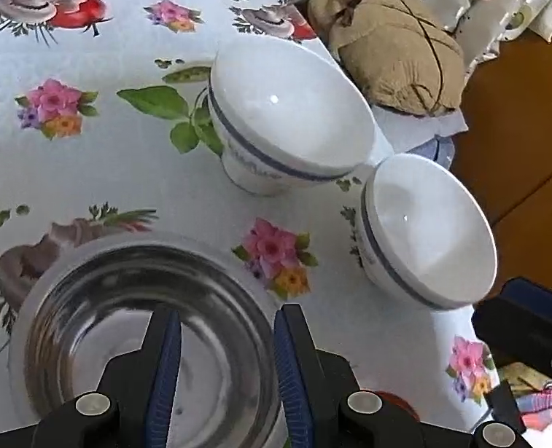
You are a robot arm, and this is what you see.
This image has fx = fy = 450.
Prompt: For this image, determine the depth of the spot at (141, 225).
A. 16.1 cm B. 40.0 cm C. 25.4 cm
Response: C

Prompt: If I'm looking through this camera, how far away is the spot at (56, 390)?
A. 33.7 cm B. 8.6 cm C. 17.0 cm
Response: C

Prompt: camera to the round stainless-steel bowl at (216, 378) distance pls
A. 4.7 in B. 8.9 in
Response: B

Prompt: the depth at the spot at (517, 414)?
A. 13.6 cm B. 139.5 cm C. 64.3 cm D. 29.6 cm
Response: D

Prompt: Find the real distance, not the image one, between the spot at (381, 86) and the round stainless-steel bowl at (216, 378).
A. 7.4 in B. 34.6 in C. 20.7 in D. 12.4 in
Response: C

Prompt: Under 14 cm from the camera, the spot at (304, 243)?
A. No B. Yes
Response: A

